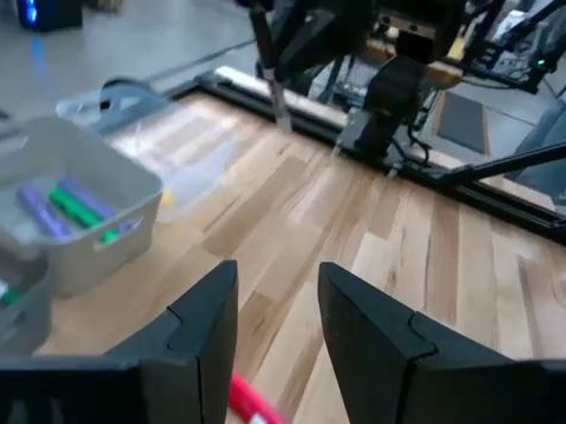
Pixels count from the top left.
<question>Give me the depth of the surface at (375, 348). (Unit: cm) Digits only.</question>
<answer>7.3</answer>
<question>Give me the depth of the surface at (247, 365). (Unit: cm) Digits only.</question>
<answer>34.5</answer>
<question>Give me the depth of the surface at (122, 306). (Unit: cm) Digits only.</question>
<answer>35.3</answer>
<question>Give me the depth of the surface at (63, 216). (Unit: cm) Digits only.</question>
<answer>41.0</answer>
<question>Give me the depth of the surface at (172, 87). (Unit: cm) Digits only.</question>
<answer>72.0</answer>
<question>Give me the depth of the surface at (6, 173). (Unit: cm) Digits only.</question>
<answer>41.1</answer>
